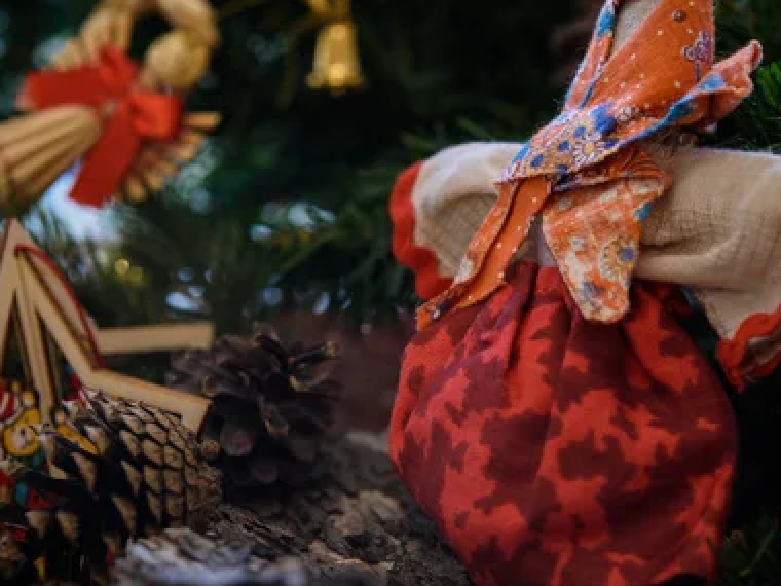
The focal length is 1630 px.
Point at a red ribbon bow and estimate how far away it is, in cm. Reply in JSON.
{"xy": [122, 116], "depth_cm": 52.4}
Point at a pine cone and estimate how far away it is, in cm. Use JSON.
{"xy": [114, 488], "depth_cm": 33.7}
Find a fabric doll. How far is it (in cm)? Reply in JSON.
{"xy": [601, 311], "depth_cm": 34.3}
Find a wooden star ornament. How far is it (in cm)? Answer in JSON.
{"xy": [40, 336], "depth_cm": 38.8}
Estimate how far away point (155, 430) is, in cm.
34.3
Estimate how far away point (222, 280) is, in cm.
45.7
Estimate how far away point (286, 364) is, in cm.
39.2
